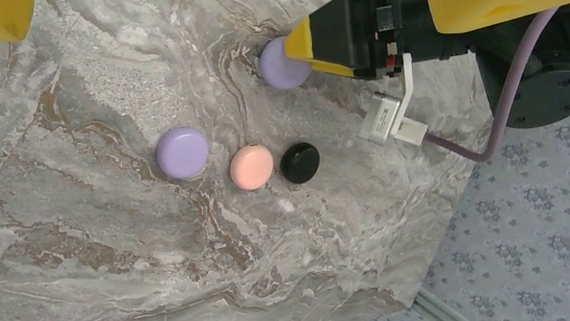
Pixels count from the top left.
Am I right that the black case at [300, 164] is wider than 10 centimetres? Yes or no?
No
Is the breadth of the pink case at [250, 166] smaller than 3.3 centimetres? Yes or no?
No
